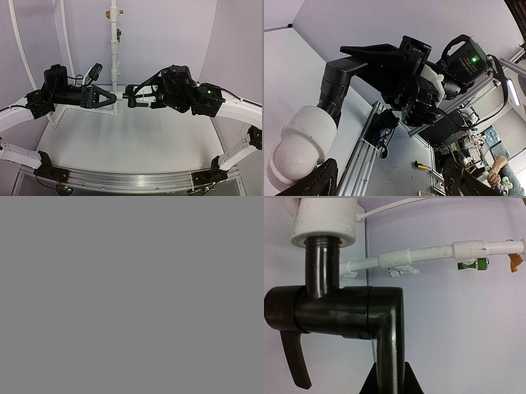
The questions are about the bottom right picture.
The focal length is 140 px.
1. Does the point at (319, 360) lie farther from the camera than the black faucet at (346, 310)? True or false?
true
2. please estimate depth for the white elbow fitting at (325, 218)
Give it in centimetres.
5.0 centimetres
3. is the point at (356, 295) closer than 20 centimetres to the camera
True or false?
true
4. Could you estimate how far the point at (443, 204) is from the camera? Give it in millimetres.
596 millimetres
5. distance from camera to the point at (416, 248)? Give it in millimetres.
654 millimetres
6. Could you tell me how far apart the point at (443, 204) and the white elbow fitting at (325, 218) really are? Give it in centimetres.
76.5 centimetres
